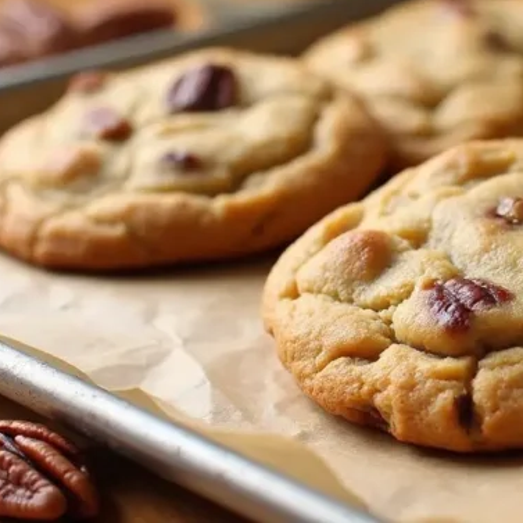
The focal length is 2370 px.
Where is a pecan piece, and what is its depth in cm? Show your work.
Pixel: (121, 18)
Edge pixels: (72, 27), (172, 9)
Apparent size = √((172 - 72)² + (27 - 9)²) = 102 px
Physical size ≈ 2.8 cm
Distance from the camera = focal length · physical size / apparent size = 2370 · 2.8 / 102 = 65.1 cm
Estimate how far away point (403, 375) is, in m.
0.458
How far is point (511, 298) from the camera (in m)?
0.466
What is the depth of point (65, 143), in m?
0.539
